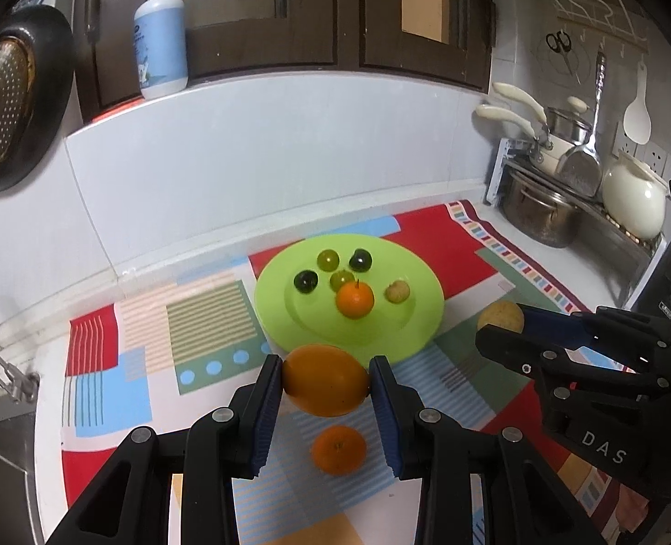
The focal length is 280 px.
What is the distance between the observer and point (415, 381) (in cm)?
24.7

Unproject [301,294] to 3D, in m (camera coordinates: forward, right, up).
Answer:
(0.327, -0.039, -0.025)

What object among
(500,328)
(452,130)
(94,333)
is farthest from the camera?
(452,130)

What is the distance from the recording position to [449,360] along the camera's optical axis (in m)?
0.265

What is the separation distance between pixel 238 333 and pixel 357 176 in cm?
27.5

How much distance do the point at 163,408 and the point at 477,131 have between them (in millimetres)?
651

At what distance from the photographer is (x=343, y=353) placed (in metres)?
0.106

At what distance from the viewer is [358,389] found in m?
0.100

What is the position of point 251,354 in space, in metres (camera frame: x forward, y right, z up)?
(0.267, -0.085, -0.082)

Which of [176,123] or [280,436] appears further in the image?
[176,123]

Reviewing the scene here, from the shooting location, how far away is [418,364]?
26.2 cm

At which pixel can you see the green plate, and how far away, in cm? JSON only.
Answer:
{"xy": [416, 328], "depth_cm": 28.0}

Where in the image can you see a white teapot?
[634, 200]

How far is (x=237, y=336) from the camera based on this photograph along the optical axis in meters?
0.283

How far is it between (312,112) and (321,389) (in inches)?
12.75

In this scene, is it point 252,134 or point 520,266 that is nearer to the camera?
point 252,134

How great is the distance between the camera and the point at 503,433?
6.0cm

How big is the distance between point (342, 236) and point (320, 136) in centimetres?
14.4

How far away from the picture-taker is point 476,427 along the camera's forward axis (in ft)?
0.673
